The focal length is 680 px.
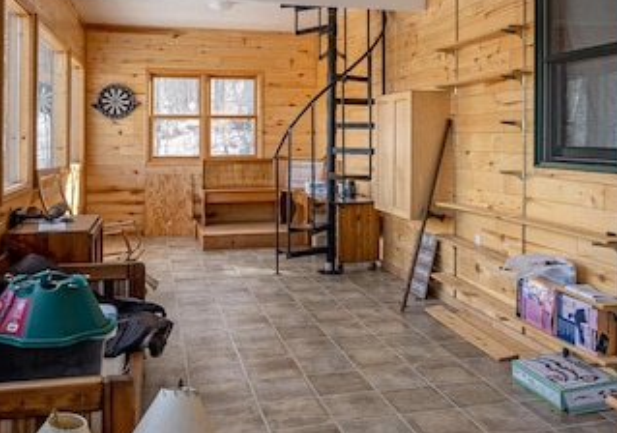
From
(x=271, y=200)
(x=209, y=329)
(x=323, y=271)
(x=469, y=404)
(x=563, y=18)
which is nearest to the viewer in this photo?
(x=469, y=404)

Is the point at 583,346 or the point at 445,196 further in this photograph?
the point at 445,196

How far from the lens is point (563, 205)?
12.3ft

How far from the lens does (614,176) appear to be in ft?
10.8

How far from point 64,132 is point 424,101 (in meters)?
4.30

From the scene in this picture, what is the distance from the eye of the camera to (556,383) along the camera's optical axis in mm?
3122

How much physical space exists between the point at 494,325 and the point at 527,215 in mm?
765

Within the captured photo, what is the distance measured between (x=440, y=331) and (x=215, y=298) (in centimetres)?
183

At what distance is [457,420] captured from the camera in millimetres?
2994

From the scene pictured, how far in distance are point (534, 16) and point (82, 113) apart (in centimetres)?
628

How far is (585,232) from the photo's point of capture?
329 centimetres

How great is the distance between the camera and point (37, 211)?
4.73 metres

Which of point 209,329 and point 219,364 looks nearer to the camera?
point 219,364

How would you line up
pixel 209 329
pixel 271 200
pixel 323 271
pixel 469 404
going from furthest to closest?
pixel 271 200
pixel 323 271
pixel 209 329
pixel 469 404

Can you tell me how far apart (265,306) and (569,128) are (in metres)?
2.50

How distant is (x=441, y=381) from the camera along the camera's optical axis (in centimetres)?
347

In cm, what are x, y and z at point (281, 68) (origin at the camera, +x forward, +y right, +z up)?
(933, -36, 204)

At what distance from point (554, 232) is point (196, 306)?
2.62 meters

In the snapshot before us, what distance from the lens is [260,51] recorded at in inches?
365

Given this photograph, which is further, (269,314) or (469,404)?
(269,314)

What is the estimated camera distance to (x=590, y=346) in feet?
10.8

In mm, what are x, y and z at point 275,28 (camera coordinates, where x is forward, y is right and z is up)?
(8903, -421, 2482)

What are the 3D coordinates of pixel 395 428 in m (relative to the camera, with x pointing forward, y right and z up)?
(2.94, 0.37, -0.89)
